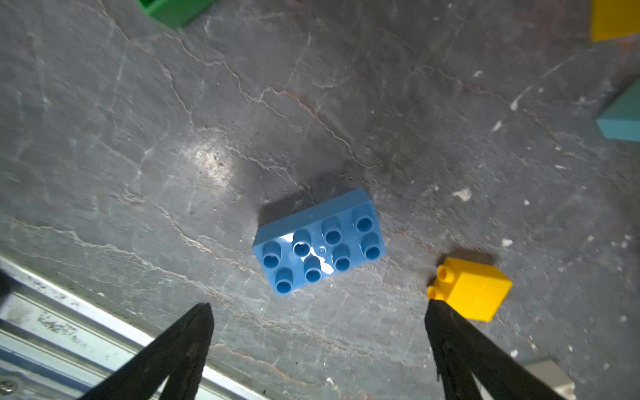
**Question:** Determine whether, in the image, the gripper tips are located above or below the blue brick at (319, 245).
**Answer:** below

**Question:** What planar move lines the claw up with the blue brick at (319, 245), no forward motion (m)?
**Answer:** left: 0.000; up: 0.014

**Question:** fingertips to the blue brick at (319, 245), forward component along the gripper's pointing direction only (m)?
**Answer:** 0.027

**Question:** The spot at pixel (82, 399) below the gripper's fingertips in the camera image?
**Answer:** yes

